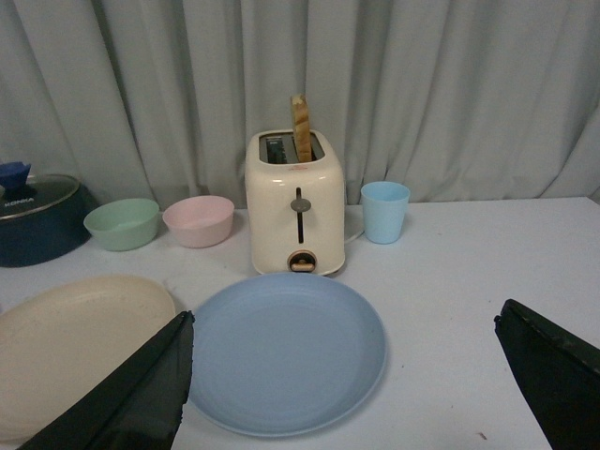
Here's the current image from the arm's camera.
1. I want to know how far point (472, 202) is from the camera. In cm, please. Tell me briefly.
The picture puts point (472, 202) at a depth of 74.2 cm.
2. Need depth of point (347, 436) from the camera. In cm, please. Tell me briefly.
Point (347, 436) lies at roughly 33.7 cm from the camera.
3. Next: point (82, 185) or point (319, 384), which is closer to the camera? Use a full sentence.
Checking point (82, 185) against point (319, 384), the one with less depth is point (319, 384).
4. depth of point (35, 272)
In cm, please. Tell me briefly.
The range from the camera to point (35, 272) is 57.8 cm.
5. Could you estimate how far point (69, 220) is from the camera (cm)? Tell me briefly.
The range from the camera to point (69, 220) is 61.2 cm.
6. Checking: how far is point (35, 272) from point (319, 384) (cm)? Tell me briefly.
Straight-line distance, point (35, 272) to point (319, 384): 48.5 cm.
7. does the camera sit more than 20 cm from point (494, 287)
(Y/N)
Y
